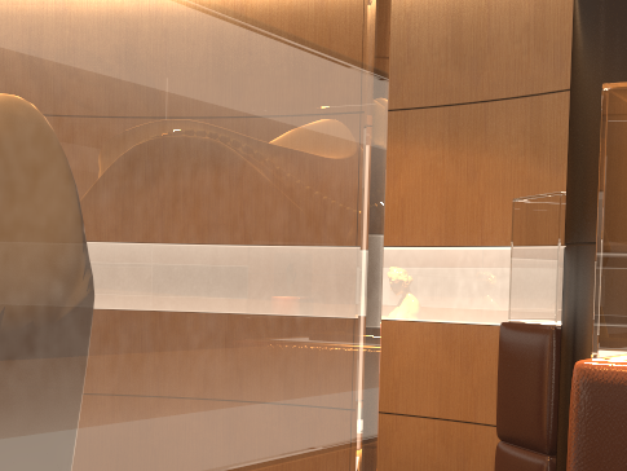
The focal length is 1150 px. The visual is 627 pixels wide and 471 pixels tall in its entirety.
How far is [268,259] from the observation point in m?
0.36

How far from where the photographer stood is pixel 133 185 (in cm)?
31

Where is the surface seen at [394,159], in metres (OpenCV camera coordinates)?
(0.45, -0.41, 6.34)

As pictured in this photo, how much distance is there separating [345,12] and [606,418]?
175cm

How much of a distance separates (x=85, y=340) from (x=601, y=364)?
187cm

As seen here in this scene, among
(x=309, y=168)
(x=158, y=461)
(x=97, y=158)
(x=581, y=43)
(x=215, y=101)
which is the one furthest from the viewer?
(x=581, y=43)

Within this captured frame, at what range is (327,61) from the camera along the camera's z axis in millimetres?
397

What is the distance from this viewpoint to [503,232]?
5859mm

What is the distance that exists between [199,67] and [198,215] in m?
0.04

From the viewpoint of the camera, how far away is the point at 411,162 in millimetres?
6281

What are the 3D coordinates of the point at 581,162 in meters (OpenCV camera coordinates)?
(0.81, -0.22, 3.51)

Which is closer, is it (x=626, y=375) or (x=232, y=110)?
(x=232, y=110)

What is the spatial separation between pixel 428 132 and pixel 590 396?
4258 millimetres

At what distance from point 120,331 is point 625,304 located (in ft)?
6.14

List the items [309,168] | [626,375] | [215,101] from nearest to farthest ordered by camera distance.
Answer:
[215,101]
[309,168]
[626,375]

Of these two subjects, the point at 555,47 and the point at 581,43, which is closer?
the point at 581,43

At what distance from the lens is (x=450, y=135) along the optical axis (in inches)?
241

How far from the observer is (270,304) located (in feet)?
1.19

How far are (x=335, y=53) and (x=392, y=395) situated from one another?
235 inches

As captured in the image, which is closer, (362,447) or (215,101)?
(215,101)

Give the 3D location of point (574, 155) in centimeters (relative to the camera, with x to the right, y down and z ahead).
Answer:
(80, -24, 356)

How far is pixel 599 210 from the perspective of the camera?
2098mm

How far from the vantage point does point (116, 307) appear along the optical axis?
298mm
